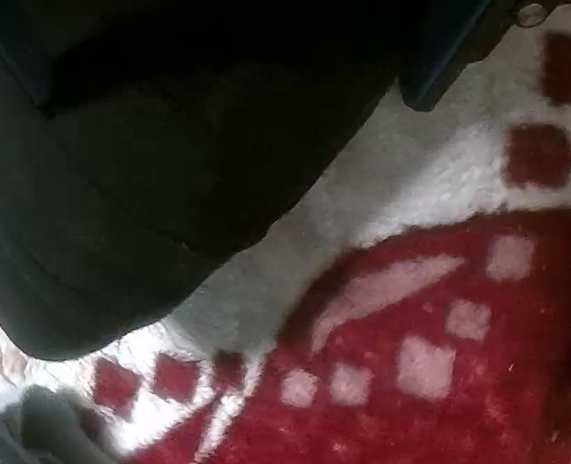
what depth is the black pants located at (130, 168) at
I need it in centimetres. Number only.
10.3

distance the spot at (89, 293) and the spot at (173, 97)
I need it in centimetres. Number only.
6.4

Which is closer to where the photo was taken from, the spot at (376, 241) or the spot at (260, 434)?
spot at (376, 241)

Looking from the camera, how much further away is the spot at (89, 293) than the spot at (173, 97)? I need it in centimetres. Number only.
2.1

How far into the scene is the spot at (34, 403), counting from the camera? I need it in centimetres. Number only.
16.5

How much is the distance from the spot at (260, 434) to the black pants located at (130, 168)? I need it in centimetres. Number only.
12.8

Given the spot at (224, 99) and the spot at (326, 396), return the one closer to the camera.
spot at (224, 99)

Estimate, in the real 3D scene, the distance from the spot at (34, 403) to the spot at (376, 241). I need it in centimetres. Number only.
16.8

